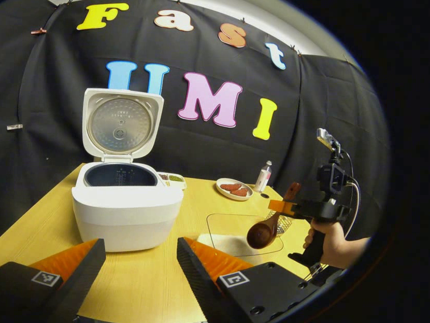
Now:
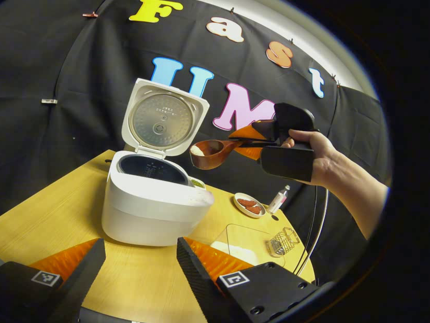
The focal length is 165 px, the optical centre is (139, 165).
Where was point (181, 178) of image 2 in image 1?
[151, 178]
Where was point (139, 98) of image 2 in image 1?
[92, 108]
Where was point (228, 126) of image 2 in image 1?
[194, 115]
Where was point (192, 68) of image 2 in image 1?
[146, 66]
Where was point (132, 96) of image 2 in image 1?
[85, 107]
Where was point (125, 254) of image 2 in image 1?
[111, 263]
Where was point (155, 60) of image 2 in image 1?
[108, 65]
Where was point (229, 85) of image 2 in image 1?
[187, 75]
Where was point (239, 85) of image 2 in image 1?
[197, 73]
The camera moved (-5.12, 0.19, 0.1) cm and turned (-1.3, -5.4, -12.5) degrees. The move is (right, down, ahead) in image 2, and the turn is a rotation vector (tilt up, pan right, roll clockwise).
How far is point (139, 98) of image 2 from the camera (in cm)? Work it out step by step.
Match in image 1: (92, 108)
Lens distortion: too large to triangulate
Depth by eye ≈ 44.8 cm
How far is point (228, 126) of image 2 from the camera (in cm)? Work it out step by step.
Match in image 1: (194, 115)
Lens distortion: too large to triangulate
Depth by eye ≈ 77.1 cm
